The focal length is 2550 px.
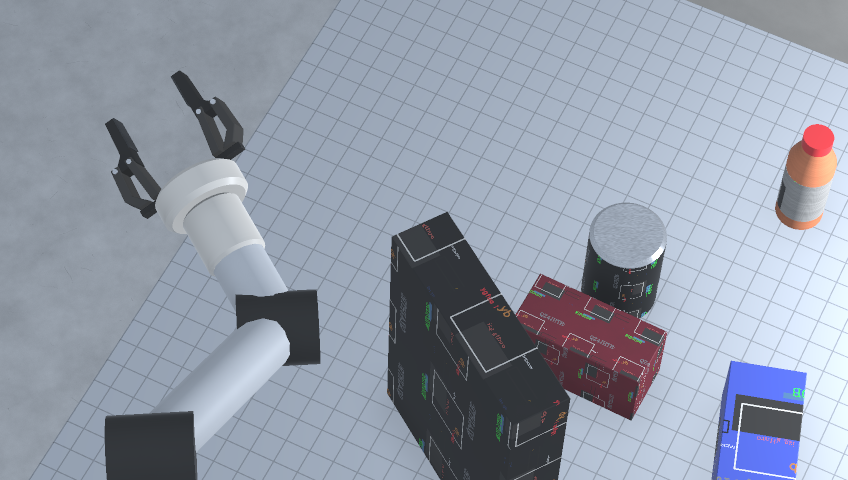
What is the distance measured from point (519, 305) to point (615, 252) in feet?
0.455

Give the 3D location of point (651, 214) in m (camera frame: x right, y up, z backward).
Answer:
(0.217, 0.024, -2.431)

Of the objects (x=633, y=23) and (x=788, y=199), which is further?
(x=633, y=23)

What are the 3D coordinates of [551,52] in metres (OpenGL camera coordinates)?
(0.134, 0.196, -2.670)

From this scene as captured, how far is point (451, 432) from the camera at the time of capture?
7.519 ft

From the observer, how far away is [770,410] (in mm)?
2367

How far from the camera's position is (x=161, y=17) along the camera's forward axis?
3.814 metres

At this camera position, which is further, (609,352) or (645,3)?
(645,3)

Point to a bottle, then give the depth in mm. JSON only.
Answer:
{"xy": [807, 179], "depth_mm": 2484}

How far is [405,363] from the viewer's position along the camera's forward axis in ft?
7.671

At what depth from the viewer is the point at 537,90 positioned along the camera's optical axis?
104.05 inches

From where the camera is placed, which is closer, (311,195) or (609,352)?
(609,352)

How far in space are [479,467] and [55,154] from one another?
1.568 meters

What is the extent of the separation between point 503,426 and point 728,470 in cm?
29.4

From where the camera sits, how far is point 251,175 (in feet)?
8.452

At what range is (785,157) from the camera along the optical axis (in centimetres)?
260.5

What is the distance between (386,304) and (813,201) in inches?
17.06

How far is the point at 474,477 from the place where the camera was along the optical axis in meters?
2.284
